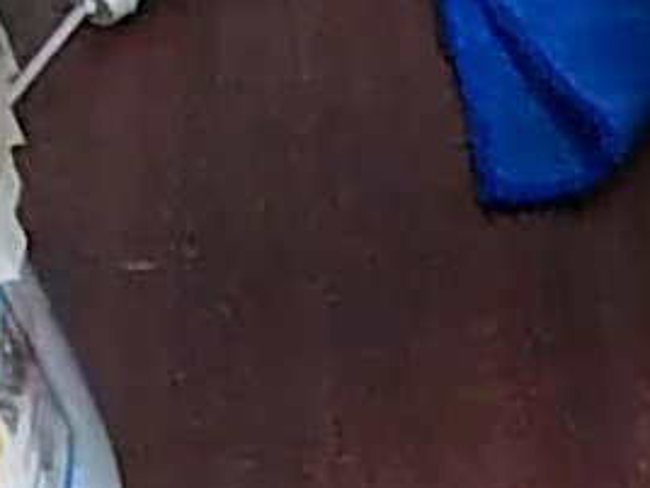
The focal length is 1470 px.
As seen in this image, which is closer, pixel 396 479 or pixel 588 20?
pixel 396 479

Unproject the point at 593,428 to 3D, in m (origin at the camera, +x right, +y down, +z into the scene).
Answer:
(0.071, 0.049, 0.389)

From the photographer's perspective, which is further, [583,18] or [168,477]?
[583,18]

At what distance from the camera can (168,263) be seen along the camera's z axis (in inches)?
17.06

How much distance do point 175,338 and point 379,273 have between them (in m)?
0.062

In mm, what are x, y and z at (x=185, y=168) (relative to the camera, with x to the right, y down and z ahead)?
(-42, -23, 451)

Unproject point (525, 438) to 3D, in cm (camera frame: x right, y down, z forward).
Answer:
(5.3, 5.1, 38.9)

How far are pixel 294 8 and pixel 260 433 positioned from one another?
0.156m

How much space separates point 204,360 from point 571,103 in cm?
13.4

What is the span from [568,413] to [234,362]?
9.3cm

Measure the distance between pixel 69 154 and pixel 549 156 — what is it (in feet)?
0.476

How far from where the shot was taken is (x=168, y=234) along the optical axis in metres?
0.439

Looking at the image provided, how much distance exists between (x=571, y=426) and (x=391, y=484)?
5.0cm

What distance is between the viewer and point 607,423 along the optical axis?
389mm

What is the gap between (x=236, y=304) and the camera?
1.394 ft

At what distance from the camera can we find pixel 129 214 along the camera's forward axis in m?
0.441

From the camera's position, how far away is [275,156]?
0.456 metres

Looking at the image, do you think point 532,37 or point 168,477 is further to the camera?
point 532,37

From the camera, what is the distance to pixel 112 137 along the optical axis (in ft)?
1.489

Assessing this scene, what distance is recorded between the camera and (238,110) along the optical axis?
46.4 centimetres

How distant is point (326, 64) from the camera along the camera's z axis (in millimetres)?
473
